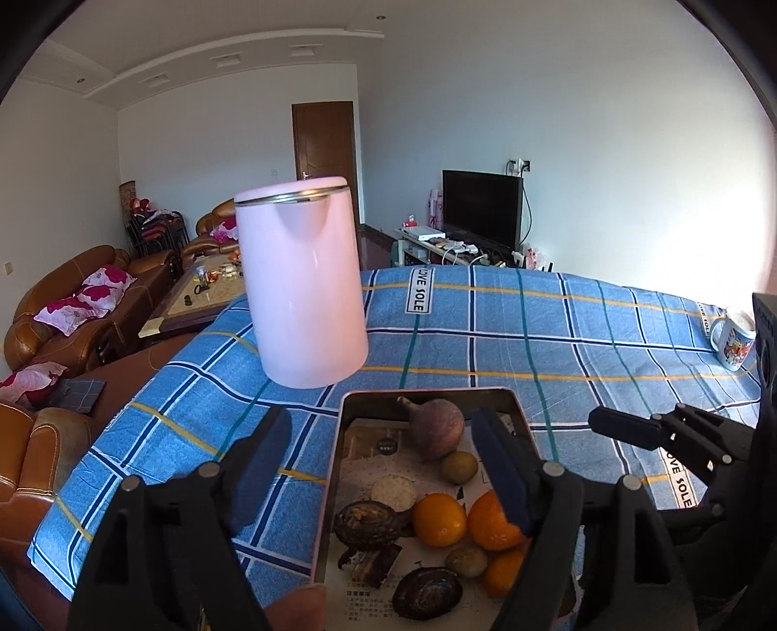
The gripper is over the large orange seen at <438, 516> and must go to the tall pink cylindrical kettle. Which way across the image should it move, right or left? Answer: left
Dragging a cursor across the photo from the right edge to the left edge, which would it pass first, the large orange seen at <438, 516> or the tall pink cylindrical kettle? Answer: the large orange
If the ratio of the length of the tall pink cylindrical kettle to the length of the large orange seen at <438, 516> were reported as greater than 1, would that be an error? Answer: no
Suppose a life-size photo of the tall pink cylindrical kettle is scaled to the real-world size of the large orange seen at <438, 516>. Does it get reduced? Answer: yes
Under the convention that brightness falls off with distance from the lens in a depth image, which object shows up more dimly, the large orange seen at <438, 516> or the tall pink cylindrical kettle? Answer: the tall pink cylindrical kettle
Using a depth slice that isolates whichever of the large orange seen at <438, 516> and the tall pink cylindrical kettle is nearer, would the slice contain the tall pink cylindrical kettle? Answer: no
